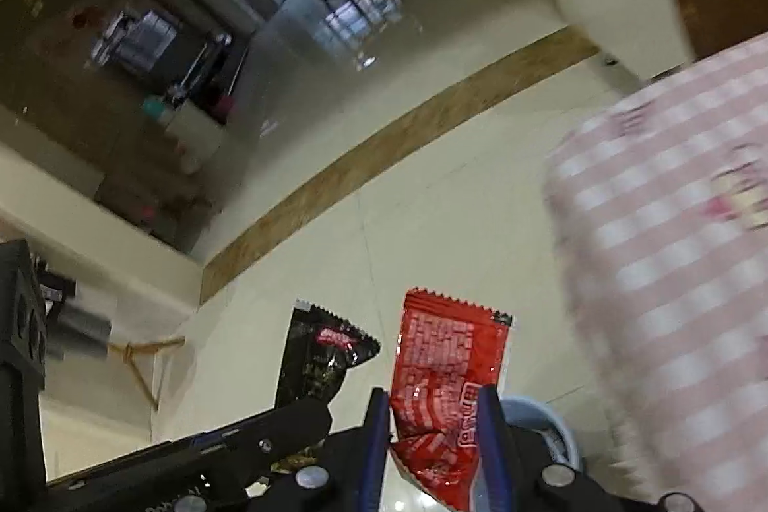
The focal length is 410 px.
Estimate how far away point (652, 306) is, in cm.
15.4
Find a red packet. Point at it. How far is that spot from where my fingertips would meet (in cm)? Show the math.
Where the fingertips would meet: pixel (432, 410), depth ≈ 12.9 cm
Red packet: pixel (453, 343), depth ≈ 12.2 cm
Ahead = object depth - fingertip depth = 12.2 - 12.9 = -0.7 cm
Right of the fingertips ≈ 0.6 cm
Down from the fingertips ≈ -2.3 cm
Distance = √(ahead² + right² + down²) = √((-0.7)² + 0.6² + (-2.3)²) = 2.5 cm
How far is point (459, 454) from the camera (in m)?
0.11
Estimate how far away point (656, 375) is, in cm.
14.6
